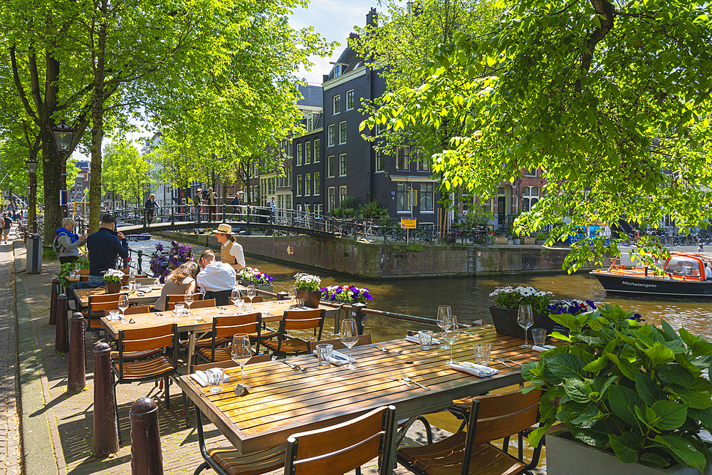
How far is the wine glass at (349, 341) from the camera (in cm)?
335.7
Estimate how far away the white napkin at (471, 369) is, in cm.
325.4
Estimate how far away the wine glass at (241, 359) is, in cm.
307.0
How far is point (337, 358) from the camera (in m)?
3.445
